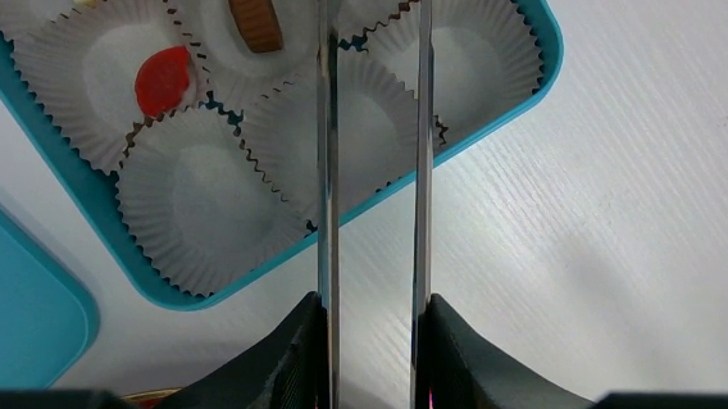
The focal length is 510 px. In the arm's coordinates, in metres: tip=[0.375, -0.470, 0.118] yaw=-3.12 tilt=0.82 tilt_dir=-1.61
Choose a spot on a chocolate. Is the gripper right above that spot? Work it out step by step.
Chocolate: at (250, 7)
Going straight down, the gripper lands at: (361, 273)
Gap right in the picture ≈ -0.048 m
Gap up in the picture ≈ 0.116 m
Picture right, in the arm's axes = (cos(yaw), sin(yaw)) = (cos(-3.12), sin(-3.12)) = (-1.000, -0.022)
Picture up, in the arm's axes = (-sin(yaw), cos(yaw)) = (0.022, -1.000)
Move = gap right × picture right + gap up × picture up = -0.048 × (-1.000, -0.022) + 0.116 × (0.022, -1.000) = (0.051, -0.115) m
Target = tip + move = (0.375, -0.470) + (0.051, -0.115) = (0.426, -0.585) m
Distance to move = √(0.051² + (-0.115)²) = 0.126 m
Lined up (within 0.02 m)? 0.126 ≥ 0.02, so no
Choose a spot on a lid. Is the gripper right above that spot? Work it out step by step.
Lid: at (33, 314)
Going straight down, the gripper lands at: (361, 273)
Gap right in the picture ≈ -0.155 m
Gap up in the picture ≈ -0.019 m
Picture right, in the arm's axes = (cos(yaw), sin(yaw)) = (cos(-3.12), sin(-3.12)) = (-1.000, -0.022)
Picture up, in the arm's axes = (-sin(yaw), cos(yaw)) = (0.022, -1.000)
Move = gap right × picture right + gap up × picture up = -0.155 × (-1.000, -0.022) + (-0.019) × (0.022, -1.000) = (0.155, 0.022) m
Target = tip + move = (0.375, -0.470) + (0.155, 0.022) = (0.530, -0.448) m
Distance to move = √(0.155² + 0.022²) = 0.157 m
Lined up (within 0.02 m)? 0.157 ≥ 0.02, so no
